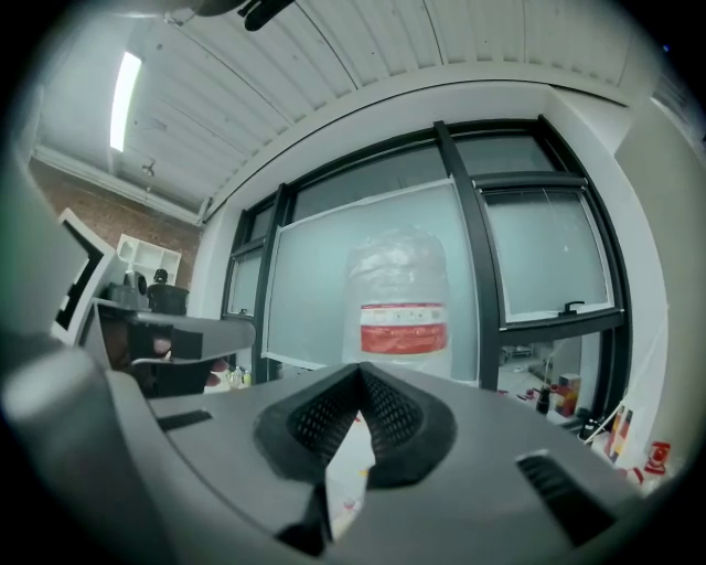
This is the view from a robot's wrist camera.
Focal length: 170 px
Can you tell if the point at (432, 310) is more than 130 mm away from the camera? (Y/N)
Y
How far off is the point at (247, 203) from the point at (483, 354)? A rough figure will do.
~2849 mm
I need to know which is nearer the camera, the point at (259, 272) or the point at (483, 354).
the point at (483, 354)
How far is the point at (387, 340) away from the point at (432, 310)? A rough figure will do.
~104 mm
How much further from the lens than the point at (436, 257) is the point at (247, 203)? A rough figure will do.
~1614 mm
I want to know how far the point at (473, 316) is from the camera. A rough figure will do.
~710 mm
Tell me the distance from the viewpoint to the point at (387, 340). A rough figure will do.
~297 mm
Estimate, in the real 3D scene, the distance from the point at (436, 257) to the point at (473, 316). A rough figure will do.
~590 mm
